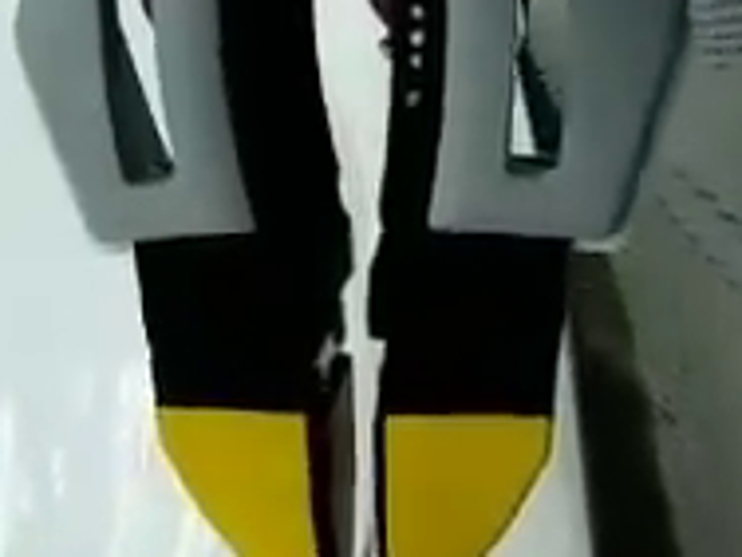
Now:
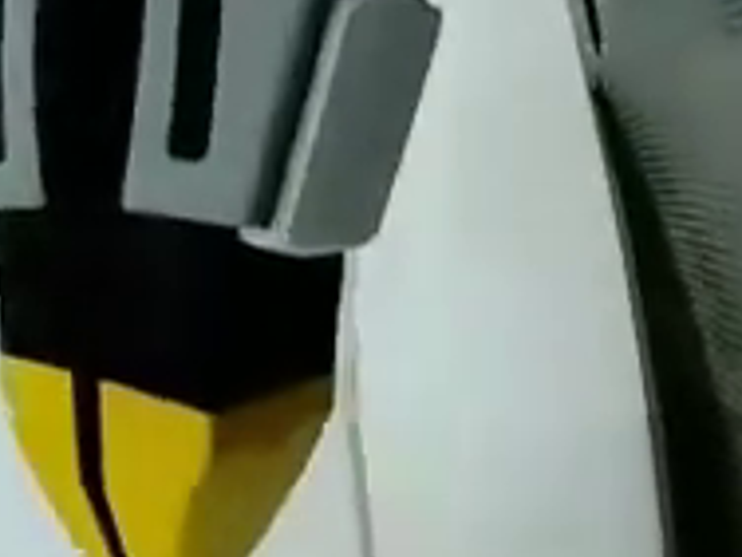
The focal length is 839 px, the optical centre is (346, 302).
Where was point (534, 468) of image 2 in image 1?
hidden
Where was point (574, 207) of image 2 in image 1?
hidden
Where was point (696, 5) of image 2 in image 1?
out of view
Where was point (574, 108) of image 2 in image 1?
hidden
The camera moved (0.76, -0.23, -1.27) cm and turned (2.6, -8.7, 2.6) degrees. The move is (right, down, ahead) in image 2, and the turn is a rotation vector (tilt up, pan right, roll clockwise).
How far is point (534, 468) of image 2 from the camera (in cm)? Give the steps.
In image 1: hidden, so can't triangulate
Estimated depth ≈ 23.3 cm
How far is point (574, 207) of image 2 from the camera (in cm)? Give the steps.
In image 1: hidden, so can't triangulate
Estimated depth ≈ 28.1 cm
